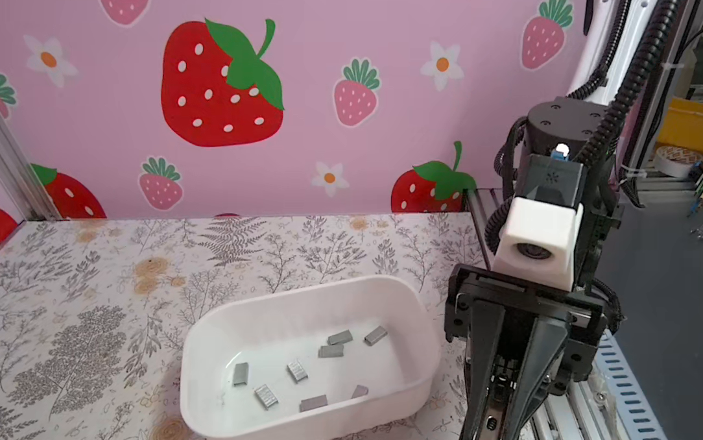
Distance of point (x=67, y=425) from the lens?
0.473 metres
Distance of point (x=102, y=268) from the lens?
0.685 metres
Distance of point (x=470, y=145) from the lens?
0.751 metres
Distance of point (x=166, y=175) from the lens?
0.822 metres
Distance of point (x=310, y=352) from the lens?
0.514 metres
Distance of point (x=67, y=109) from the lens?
0.778 metres
